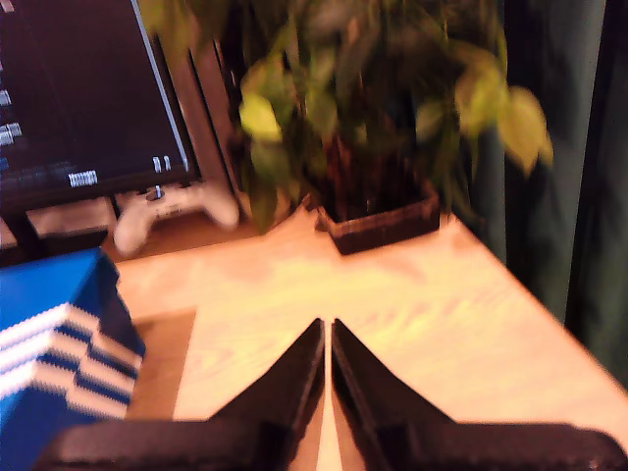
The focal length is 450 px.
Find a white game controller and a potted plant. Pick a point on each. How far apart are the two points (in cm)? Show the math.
White game controller: at (201, 196), depth ≈ 58.4 cm
Potted plant: at (371, 97), depth ≈ 42.7 cm
Offset across the image ≈ 22.0 cm
Depth offset = 58.4 - 42.7 = 15.7 cm
Total distance = √(offset across the image² + depth offset²) = √(22.0² + 15.7²) = 27.0 cm
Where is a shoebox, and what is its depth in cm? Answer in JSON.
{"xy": [73, 348], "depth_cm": 29.7}
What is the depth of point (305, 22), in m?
0.39
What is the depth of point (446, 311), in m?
0.40
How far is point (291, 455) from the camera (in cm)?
7.7
